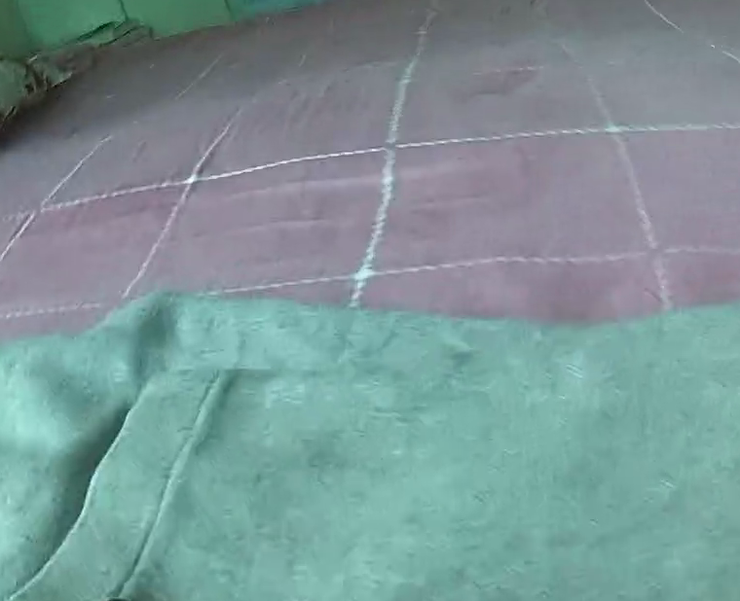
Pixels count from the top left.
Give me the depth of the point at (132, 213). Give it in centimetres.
54
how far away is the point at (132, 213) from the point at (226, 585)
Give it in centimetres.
38
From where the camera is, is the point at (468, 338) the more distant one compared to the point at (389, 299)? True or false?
False
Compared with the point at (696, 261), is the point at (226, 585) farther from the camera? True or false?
False
